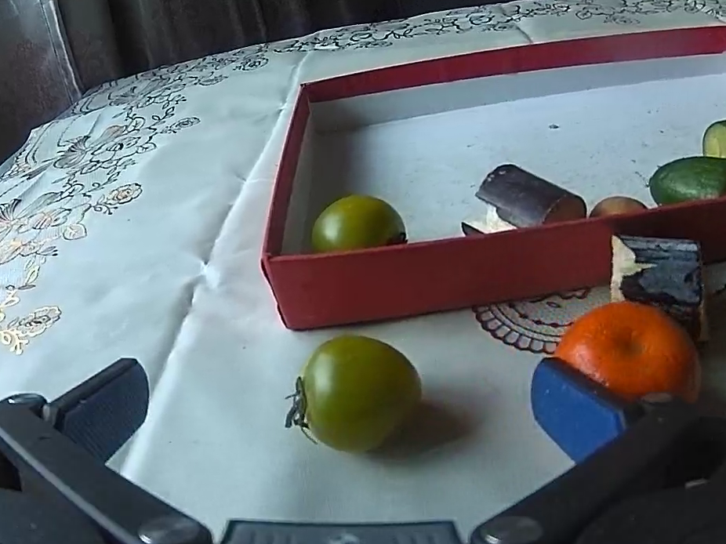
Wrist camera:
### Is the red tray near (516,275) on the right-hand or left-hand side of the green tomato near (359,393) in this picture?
right

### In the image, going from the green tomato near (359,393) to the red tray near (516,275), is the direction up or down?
up

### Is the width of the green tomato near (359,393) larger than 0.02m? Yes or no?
yes

